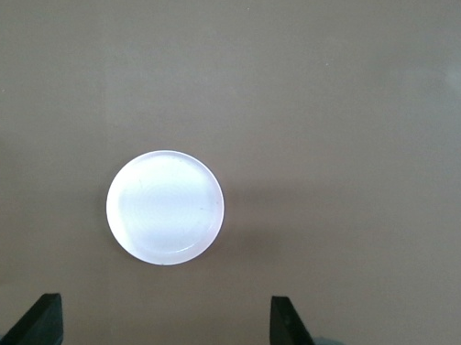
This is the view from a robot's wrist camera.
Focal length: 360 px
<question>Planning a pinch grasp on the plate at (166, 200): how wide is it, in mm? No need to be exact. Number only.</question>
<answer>186</answer>
